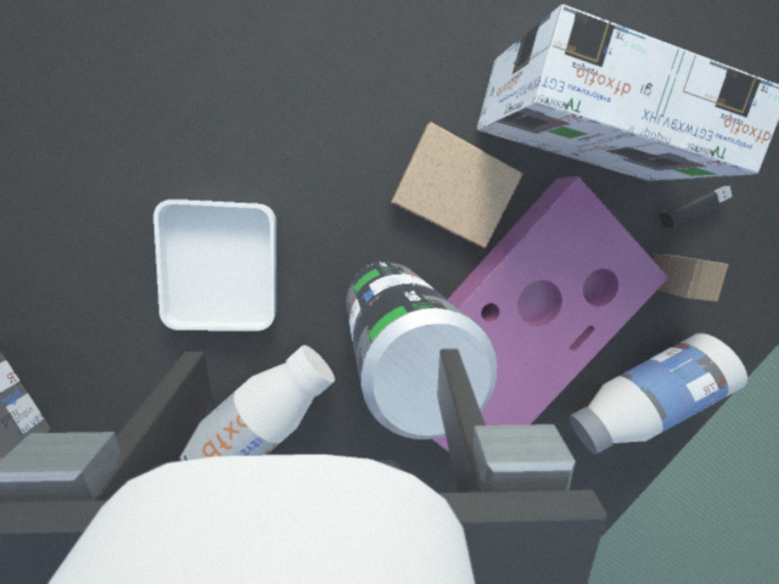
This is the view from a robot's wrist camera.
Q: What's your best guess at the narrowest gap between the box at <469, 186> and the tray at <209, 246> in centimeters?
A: 7 centimeters
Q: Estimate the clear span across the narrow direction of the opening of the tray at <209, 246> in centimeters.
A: 6 centimeters
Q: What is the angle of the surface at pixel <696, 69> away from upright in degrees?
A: 90 degrees
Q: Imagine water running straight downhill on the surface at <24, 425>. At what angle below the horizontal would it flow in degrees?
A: 90 degrees
